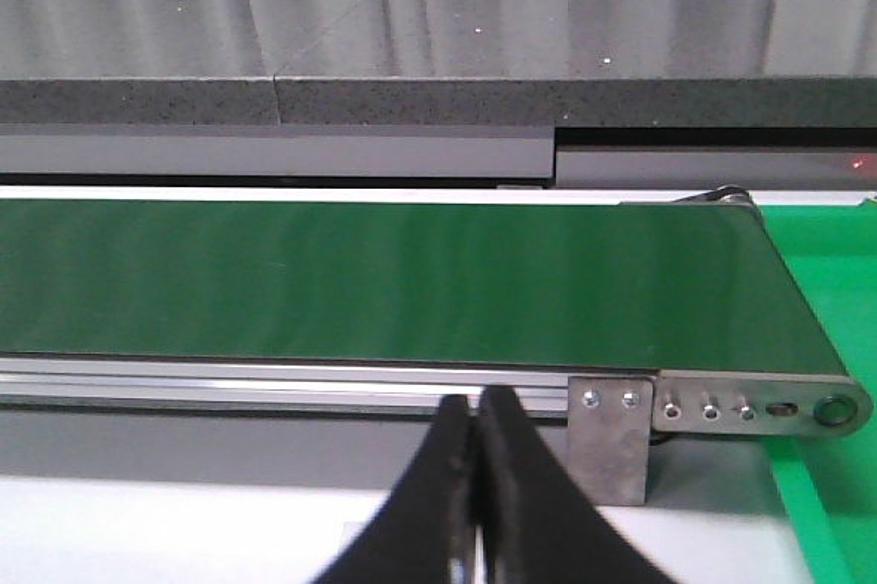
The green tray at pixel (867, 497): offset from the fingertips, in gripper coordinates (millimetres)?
Right 164 millimetres, down 136 millimetres and forward 151 millimetres
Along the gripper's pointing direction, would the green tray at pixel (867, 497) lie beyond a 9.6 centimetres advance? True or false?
True
